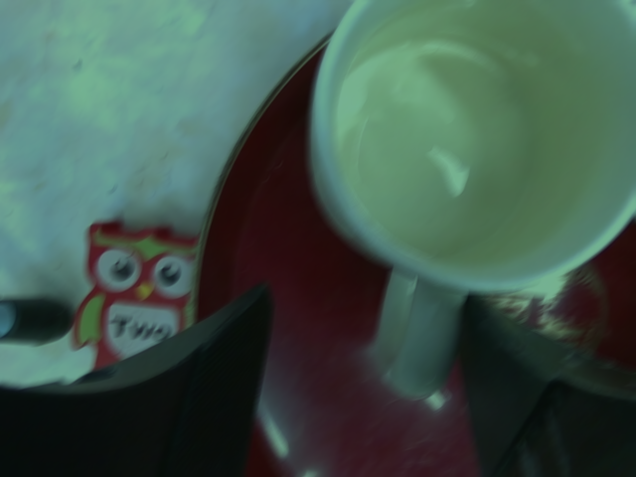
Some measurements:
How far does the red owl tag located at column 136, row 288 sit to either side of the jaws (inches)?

left: 3.6

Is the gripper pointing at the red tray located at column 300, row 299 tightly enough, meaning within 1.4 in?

No

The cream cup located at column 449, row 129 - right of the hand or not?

Yes

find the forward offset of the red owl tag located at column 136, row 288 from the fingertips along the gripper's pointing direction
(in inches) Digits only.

0.6

